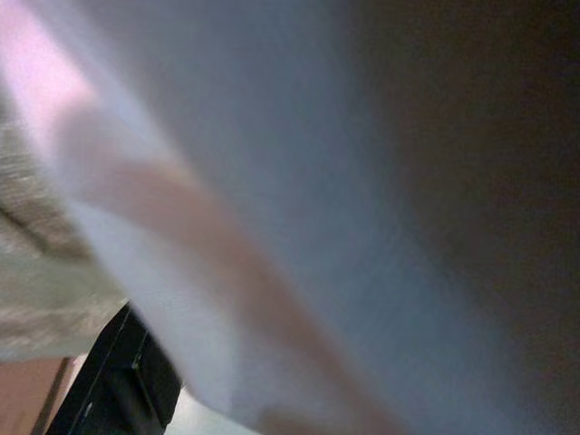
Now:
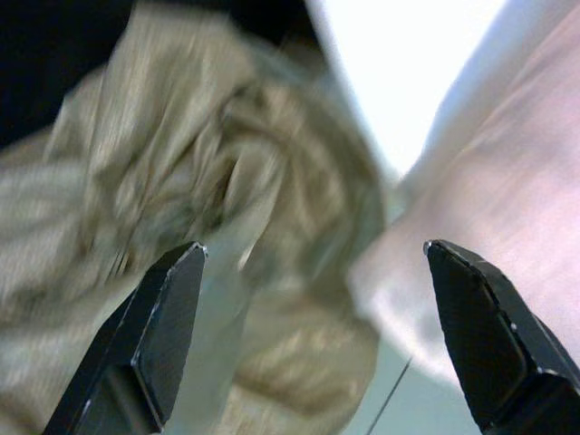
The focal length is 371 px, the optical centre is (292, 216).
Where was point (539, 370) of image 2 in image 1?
on the gripper
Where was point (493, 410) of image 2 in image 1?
on the gripper
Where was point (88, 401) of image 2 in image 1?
on the gripper
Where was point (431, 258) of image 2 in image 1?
on the gripper
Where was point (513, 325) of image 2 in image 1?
on the gripper
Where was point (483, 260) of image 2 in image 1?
on the gripper
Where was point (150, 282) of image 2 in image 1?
on the gripper
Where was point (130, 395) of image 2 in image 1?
on the gripper
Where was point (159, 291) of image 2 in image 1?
on the gripper
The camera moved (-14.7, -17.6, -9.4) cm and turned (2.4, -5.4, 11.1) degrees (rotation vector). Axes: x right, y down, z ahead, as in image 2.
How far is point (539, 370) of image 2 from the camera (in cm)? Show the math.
Match in image 1: it moves with the camera, so can't triangulate
Estimated depth ≈ 6.5 cm
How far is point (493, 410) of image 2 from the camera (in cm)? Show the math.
Match in image 1: it moves with the camera, so can't triangulate
Estimated depth ≈ 7.5 cm
